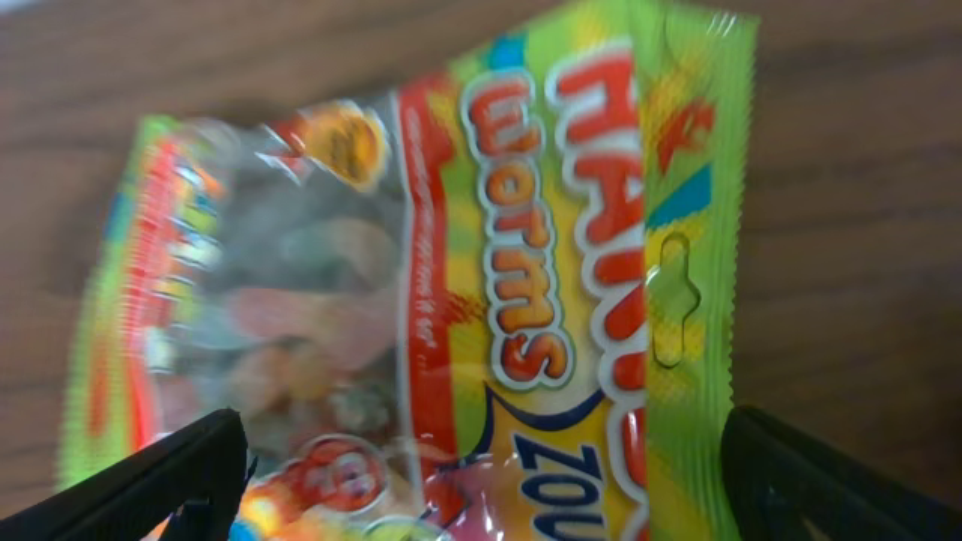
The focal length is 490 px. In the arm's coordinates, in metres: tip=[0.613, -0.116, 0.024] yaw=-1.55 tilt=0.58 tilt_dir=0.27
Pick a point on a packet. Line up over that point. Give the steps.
Packet: pixel (415, 271)
Where the gripper would land: (478, 443)
Offset right in the image ~ -0.014 m
Offset up in the image ~ 0.035 m
Image right, in the arm's axes = (cos(yaw), sin(yaw)) = (cos(-1.55), sin(-1.55)) = (0.021, -1.000)
Image up, in the arm's axes = (-sin(yaw), cos(yaw)) = (1.000, 0.021)
Move = offset right * image right + offset up * image up = -0.014 * (0.021, -1.000) + 0.035 * (1.000, 0.021) = (0.035, 0.015) m
Target = tip + move = (0.613, -0.116) + (0.035, 0.015) = (0.648, -0.101) m
Length of the move = sqrt(0.035**2 + 0.015**2) = 0.038 m
Lined up before moving (within 0.02 m)? 0.038 >= 0.02, so no
